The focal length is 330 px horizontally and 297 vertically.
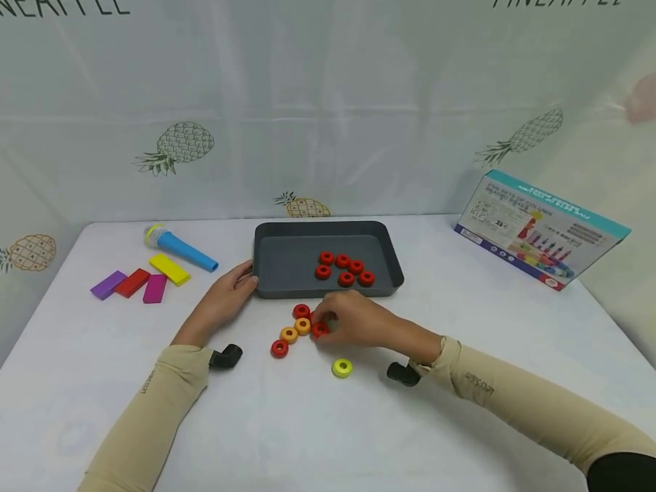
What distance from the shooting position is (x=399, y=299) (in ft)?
2.06

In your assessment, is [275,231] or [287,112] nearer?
[287,112]

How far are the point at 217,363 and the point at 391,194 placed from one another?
49.0cm

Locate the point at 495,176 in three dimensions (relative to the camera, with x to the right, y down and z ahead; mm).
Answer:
(300, -139, 633)

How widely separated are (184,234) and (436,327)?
55.4 centimetres

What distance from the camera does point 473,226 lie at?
72.0 cm

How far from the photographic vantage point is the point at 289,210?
0.73 metres

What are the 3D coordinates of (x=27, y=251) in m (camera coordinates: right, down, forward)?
(-0.586, 0.013, 0.587)

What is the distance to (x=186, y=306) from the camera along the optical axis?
568 mm

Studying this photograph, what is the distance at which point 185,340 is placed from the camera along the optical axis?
45.3 cm

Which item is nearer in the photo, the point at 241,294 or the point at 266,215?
the point at 241,294

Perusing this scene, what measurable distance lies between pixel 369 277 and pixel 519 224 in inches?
11.39

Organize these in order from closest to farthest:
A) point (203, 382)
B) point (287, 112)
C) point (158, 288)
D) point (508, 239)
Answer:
point (203, 382), point (287, 112), point (158, 288), point (508, 239)

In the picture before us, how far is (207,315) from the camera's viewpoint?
0.47 m

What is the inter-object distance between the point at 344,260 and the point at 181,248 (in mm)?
318

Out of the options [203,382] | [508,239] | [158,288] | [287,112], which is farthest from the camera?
[508,239]

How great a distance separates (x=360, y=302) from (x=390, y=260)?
0.20 meters

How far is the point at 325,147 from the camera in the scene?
57.7cm

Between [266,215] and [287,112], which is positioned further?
[266,215]

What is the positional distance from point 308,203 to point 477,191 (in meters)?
0.33

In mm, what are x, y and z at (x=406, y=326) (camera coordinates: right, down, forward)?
(100, 115, 443)

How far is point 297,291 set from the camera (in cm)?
61.0

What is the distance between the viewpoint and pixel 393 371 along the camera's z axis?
0.47 m
